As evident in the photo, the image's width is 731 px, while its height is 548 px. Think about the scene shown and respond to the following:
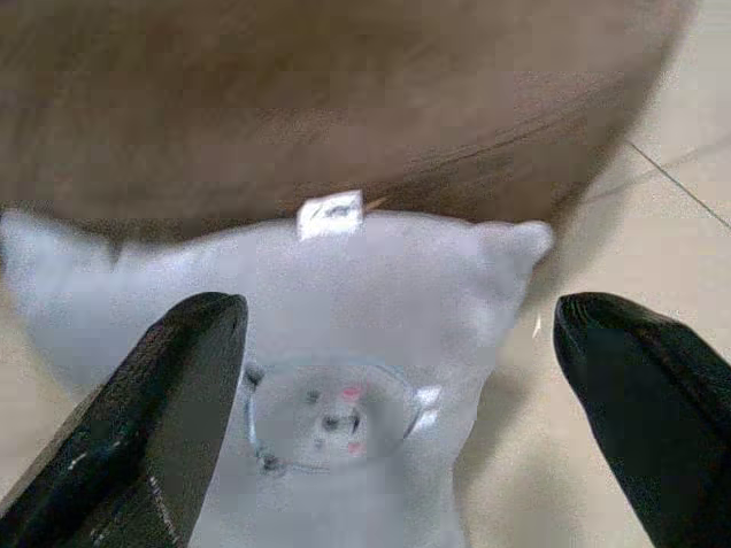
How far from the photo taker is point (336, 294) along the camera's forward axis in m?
0.207

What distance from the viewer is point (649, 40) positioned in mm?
309

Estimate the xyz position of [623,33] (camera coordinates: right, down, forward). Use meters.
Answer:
(0.164, -0.153, 0.293)

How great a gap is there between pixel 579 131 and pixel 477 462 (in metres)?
0.343

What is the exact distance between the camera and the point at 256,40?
25.9 centimetres

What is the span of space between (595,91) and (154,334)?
30.8 cm

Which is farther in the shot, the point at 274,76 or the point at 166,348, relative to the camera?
the point at 274,76

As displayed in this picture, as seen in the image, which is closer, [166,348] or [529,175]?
[166,348]

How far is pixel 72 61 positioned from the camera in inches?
10.36

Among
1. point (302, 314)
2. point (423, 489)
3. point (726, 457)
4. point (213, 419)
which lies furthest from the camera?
point (423, 489)

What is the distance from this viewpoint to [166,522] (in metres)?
0.066

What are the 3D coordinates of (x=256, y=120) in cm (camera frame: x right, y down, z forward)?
(-5.8, -8.1, 24.4)

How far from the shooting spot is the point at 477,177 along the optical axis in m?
0.279

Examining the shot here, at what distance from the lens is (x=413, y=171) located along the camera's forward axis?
10.12 inches

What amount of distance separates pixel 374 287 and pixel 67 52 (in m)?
0.229

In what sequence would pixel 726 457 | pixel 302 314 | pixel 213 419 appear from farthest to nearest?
pixel 302 314
pixel 213 419
pixel 726 457

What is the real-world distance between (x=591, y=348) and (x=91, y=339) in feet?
0.702

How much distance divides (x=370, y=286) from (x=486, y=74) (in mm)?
149

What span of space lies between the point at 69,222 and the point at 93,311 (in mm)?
63

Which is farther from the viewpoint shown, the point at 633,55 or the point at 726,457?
the point at 633,55

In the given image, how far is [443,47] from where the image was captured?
0.862 feet

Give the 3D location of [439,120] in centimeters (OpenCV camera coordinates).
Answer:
(4.1, -8.5, 25.6)

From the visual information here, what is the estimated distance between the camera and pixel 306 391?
20.8 centimetres
